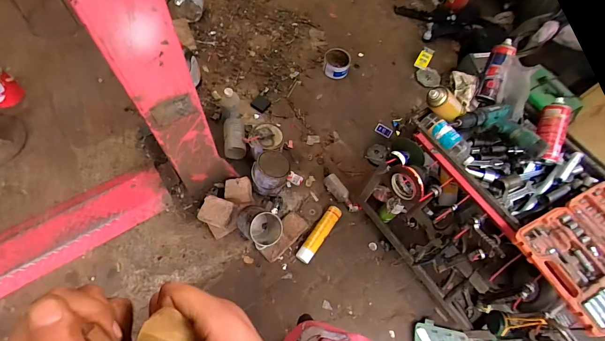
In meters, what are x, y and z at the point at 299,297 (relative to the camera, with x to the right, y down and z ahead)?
(-0.013, 0.539, 1.394)

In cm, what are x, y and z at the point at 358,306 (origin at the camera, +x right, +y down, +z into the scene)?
(23.6, 58.0, 139.5)

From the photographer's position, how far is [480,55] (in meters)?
1.634

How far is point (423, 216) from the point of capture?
1093 mm

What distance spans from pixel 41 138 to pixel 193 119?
108.5 cm

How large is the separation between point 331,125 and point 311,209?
494mm

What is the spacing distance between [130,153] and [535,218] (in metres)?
1.630

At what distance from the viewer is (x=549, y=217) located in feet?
2.524

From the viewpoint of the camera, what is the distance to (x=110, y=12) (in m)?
0.686

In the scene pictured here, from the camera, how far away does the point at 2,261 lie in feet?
4.363

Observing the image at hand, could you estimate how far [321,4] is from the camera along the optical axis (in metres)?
2.087

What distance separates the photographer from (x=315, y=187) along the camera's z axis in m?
1.592

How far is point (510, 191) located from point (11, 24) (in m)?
2.646

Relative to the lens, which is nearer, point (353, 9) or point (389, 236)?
point (389, 236)

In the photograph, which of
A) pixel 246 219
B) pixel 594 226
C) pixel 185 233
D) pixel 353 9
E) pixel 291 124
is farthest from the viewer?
pixel 353 9

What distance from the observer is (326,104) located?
1.818 metres

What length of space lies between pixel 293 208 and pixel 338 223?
0.220m

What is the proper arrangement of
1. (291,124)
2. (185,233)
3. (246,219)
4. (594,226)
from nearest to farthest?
(594,226) → (246,219) → (185,233) → (291,124)

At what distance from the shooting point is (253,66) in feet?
6.205

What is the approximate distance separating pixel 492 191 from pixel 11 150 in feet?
6.667

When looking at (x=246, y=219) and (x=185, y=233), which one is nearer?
(x=246, y=219)

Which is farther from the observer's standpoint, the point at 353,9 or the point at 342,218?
the point at 353,9

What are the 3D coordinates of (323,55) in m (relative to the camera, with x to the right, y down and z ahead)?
(0.124, -0.667, 1.908)
